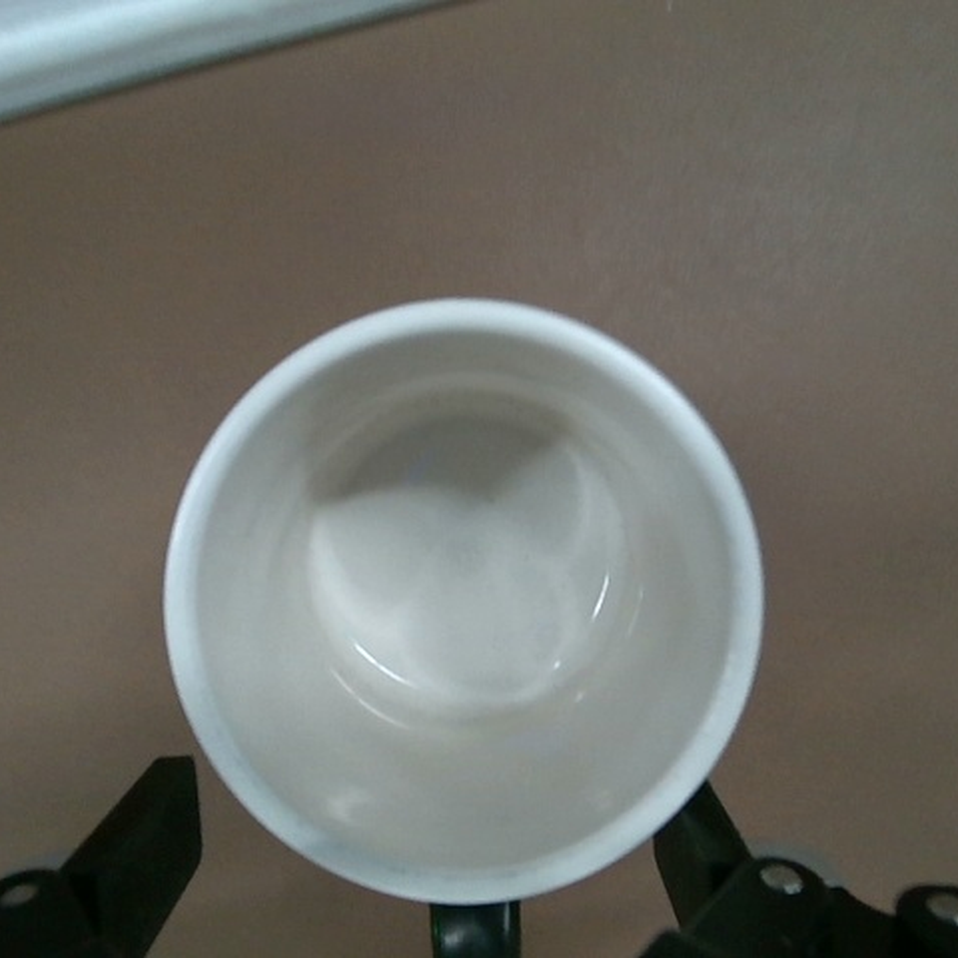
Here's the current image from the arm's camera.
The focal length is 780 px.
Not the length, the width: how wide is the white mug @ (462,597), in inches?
3.9 inches.
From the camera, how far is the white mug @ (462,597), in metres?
0.187 metres.
